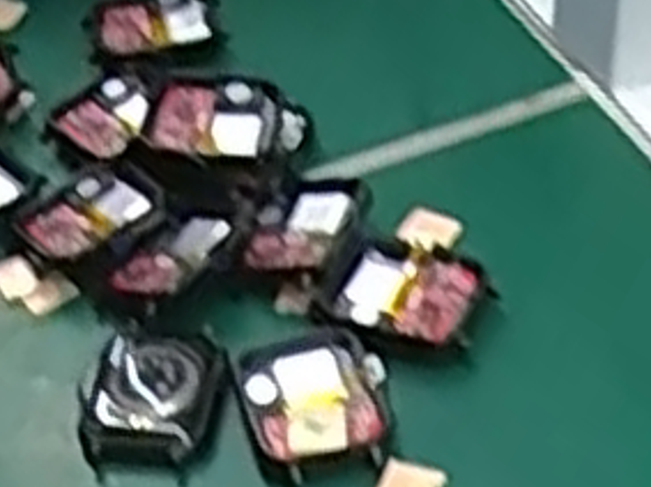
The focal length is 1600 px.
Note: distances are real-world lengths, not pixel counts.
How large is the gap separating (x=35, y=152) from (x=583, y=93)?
18.0cm

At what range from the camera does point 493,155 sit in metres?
0.512

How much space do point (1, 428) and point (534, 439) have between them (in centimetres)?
14.5

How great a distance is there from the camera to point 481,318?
1.488 ft

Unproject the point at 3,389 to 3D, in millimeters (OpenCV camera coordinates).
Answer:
(-91, 41, 446)

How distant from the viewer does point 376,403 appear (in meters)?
0.429

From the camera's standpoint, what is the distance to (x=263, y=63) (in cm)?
60.9

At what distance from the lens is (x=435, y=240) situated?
1.559ft

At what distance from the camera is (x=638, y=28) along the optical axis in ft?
1.672

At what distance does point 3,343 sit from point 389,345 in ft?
0.370

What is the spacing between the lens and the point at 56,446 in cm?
42.9

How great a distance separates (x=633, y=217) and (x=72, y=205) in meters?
0.171

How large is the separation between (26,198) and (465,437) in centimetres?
16.3

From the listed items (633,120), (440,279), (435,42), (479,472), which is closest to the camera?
(479,472)

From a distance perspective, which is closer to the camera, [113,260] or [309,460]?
[309,460]

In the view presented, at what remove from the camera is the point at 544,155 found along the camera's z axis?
1.681 feet

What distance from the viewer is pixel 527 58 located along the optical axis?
586mm

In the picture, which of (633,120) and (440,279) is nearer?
(440,279)

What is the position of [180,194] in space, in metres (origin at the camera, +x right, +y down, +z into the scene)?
(-0.044, -0.015, 0.485)

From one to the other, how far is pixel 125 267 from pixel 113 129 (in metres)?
0.062

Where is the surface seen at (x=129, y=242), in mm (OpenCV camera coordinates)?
(-59, 0, 477)

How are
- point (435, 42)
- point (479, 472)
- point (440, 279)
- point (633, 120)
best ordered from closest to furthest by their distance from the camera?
1. point (479, 472)
2. point (440, 279)
3. point (633, 120)
4. point (435, 42)

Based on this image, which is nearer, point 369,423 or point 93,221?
point 369,423
